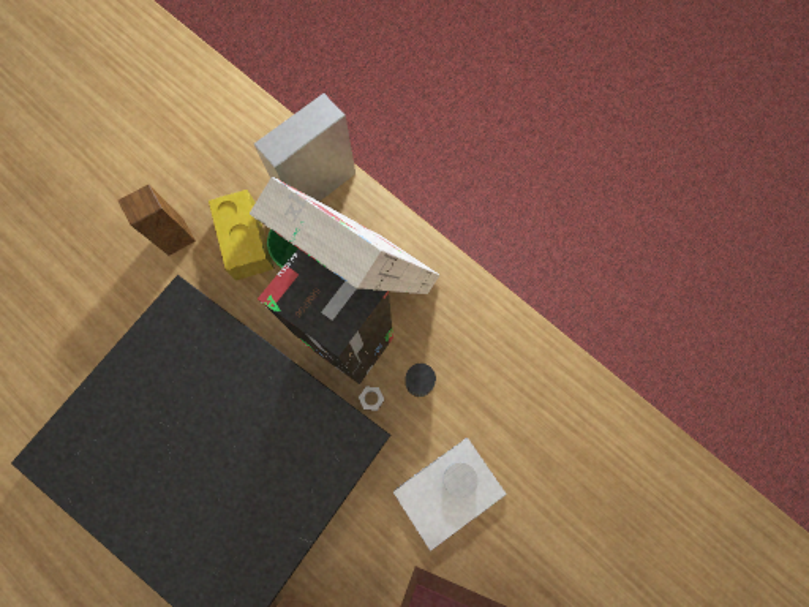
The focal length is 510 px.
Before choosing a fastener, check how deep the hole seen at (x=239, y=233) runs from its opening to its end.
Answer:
around 0.3 cm
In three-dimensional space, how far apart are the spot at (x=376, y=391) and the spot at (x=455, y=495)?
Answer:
around 10.6 cm
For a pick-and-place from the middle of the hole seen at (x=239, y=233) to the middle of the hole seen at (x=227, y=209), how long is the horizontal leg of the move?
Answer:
around 2.6 cm
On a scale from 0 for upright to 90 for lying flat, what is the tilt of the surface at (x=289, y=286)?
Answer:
around 90 deg
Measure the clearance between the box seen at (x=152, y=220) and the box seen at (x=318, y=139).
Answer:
around 9.0 cm
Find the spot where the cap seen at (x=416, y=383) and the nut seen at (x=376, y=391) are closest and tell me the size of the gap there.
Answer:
around 2.2 cm
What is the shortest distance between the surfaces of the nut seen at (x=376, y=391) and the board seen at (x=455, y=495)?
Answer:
around 6.2 cm
